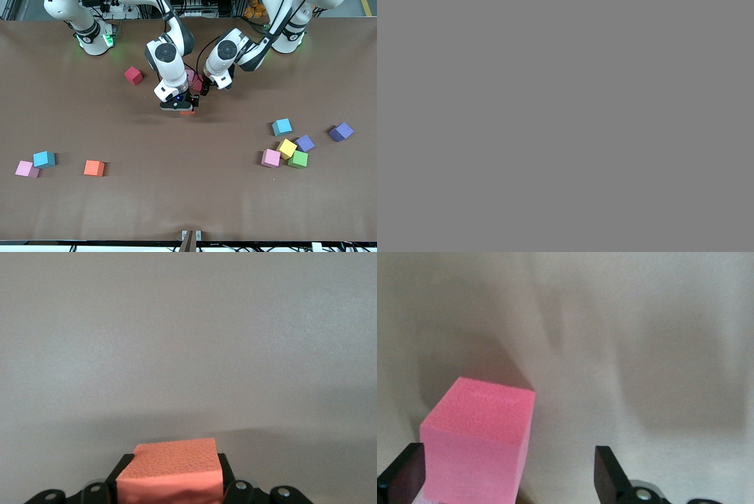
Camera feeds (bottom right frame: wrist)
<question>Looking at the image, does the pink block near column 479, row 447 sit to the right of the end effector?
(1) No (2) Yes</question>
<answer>1</answer>
